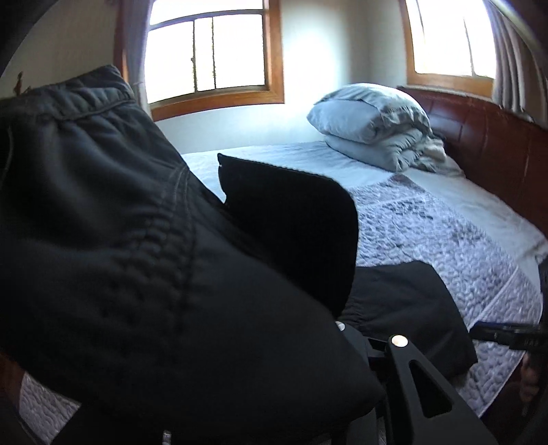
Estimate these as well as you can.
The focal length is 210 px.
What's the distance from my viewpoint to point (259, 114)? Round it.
2.0m
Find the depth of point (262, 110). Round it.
2.0m
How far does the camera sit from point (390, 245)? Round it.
0.4m
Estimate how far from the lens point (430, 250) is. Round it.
0.4m
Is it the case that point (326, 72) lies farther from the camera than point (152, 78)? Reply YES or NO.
YES
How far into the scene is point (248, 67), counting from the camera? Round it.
1.8m
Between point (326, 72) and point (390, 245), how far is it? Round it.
2.4m
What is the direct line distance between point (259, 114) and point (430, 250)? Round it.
2.1m
